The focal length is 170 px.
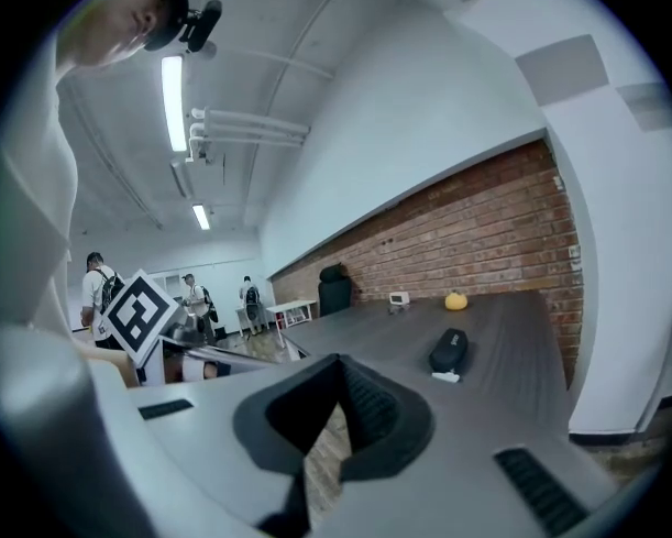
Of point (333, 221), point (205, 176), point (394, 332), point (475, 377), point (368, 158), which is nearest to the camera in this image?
point (475, 377)

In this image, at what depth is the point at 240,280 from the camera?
4295mm

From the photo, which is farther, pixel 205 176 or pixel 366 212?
pixel 205 176

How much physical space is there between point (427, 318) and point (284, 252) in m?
2.601

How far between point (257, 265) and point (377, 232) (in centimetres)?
423.3

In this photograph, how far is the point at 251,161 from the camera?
2369 mm

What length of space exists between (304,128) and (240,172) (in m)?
1.622

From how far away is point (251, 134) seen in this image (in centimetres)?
164.1

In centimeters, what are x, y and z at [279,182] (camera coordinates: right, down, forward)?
(-100.0, -154.2, 268.1)

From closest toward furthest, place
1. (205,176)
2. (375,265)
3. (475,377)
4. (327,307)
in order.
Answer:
(475,377) < (375,265) < (327,307) < (205,176)

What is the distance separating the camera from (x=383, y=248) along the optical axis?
48.62 inches

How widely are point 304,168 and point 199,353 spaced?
86.97 inches

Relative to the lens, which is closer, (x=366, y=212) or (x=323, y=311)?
(x=366, y=212)

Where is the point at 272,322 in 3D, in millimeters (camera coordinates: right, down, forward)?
(-1796, 1504, 4361)

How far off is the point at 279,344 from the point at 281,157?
3260mm

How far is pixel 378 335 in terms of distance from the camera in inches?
24.02

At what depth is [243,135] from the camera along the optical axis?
1.591 metres

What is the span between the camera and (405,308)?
864 mm

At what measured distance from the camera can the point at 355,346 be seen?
0.565 meters

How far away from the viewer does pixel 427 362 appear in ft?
1.142

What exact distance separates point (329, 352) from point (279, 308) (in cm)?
189.2

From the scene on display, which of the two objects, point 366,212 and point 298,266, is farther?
point 298,266

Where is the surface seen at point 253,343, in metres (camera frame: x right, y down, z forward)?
(-1.695, 1.518, 3.020)
